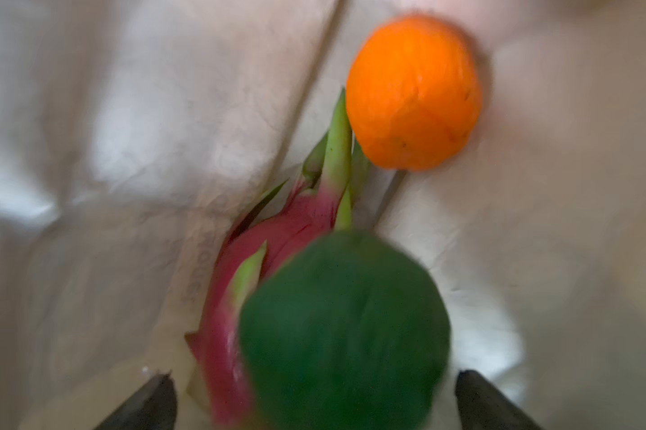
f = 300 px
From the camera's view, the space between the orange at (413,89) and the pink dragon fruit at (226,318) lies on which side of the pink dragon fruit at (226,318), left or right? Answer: right
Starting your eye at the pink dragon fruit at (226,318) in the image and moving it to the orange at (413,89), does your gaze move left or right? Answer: right
